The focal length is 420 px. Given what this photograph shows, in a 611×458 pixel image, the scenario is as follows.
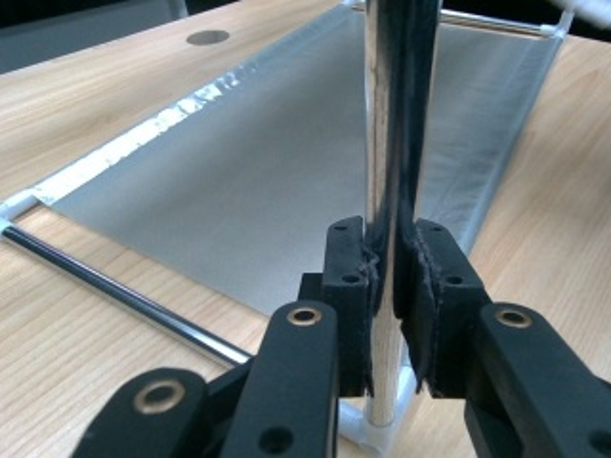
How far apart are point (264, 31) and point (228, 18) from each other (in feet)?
0.252

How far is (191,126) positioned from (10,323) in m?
0.191

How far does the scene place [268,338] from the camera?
0.067m

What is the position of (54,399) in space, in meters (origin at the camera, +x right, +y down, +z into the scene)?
(-0.106, 0.073, 0.186)

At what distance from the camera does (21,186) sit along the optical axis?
30.6cm

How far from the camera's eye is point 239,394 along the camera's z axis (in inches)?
2.67

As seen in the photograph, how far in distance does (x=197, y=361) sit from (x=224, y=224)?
9.1cm

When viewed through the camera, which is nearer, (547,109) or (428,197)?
(428,197)

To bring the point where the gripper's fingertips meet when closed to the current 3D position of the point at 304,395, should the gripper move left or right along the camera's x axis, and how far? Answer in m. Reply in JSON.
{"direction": "left", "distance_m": 0.020}

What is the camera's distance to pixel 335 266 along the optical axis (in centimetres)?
8.3

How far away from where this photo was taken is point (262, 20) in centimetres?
53.7

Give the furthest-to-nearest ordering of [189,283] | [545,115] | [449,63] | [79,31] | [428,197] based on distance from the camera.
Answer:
[79,31] > [449,63] > [545,115] > [428,197] > [189,283]

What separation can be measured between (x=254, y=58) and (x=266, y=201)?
0.234 m

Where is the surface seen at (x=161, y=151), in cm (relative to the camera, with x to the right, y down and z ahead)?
(-10.7, -5.8, 32.2)

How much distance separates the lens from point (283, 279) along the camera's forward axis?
22.3cm

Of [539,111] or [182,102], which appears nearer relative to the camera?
[539,111]

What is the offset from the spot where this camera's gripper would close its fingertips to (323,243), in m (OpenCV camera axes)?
(-0.009, 0.006, 0.130)

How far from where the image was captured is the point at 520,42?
0.427 meters

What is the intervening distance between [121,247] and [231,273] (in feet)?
0.237

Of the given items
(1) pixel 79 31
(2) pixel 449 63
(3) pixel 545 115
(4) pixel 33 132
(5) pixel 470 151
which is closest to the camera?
(5) pixel 470 151

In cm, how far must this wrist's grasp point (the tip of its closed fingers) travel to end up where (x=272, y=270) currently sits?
12.6

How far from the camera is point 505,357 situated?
0.059m

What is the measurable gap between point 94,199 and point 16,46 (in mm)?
1497

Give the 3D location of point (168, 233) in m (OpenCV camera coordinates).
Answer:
(-0.081, 0.003, 0.256)

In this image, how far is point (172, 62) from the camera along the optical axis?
1.486ft

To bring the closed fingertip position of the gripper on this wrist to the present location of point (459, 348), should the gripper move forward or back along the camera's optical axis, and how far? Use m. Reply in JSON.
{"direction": "back", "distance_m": 0.035}

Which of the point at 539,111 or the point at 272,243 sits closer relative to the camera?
the point at 272,243
